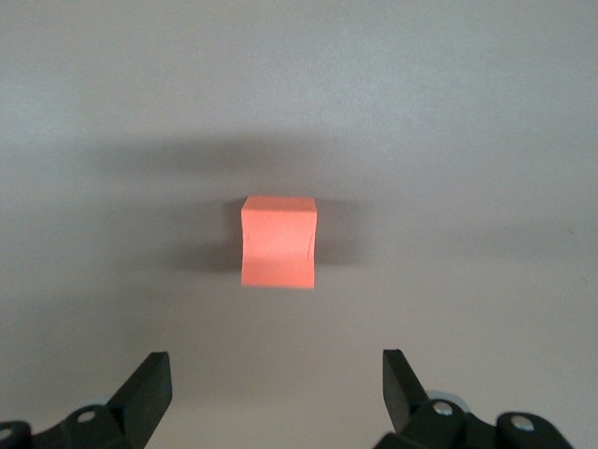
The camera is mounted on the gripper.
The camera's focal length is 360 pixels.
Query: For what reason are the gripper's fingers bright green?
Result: The gripper's fingers are not green; they are black.
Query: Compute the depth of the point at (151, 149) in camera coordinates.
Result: Judging by eye, the point at (151, 149) is 12.7 inches from the camera.
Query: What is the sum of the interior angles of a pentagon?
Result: 540 degrees
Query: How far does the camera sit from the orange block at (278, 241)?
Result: The depth of the orange block at (278, 241) is 11.5 inches.
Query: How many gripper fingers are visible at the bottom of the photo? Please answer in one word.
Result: Two
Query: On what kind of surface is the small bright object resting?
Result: It is resting on a plain, smooth grey surface.
